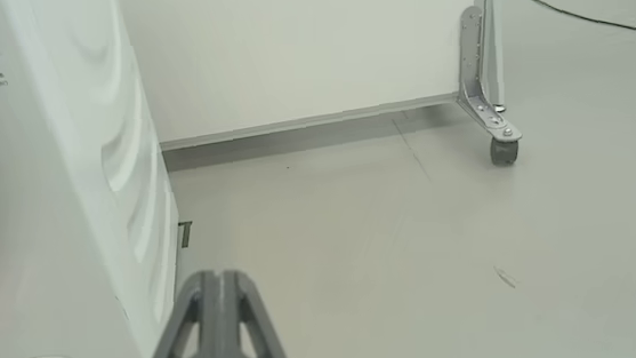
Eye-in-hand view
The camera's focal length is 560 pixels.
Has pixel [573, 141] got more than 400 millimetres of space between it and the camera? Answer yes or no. yes
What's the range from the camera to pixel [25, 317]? 484 millimetres
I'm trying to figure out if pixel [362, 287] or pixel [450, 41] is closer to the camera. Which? pixel [362, 287]
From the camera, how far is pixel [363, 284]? 785 millimetres
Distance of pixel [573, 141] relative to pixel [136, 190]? 763 millimetres
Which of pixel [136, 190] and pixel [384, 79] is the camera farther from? pixel [384, 79]
